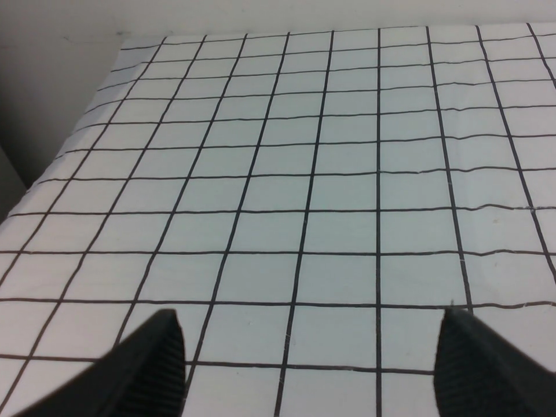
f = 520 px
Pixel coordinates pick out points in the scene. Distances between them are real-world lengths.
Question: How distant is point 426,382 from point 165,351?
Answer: 18.9 centimetres.

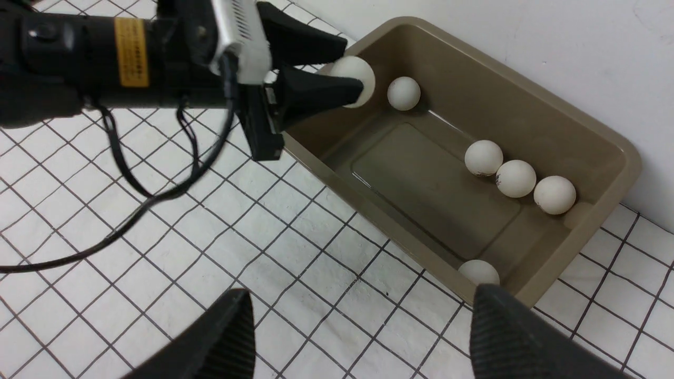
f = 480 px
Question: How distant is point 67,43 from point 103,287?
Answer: 28.8 centimetres.

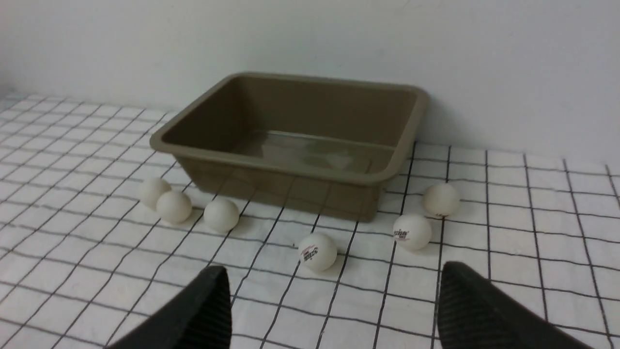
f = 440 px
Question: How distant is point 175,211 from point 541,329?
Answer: 48.6 centimetres.

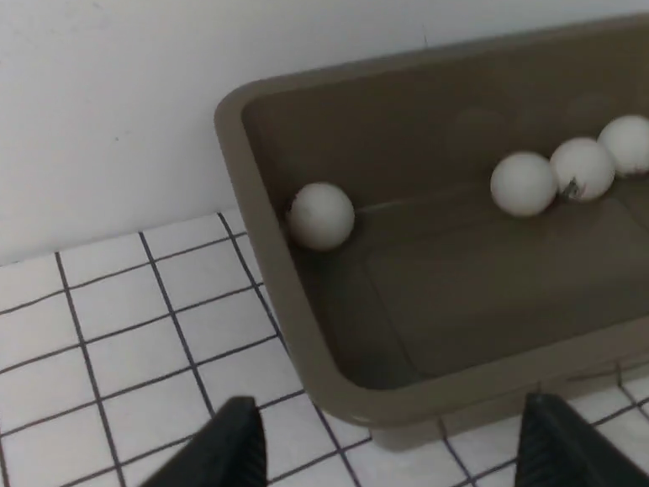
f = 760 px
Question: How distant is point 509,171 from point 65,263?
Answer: 27.1 centimetres.

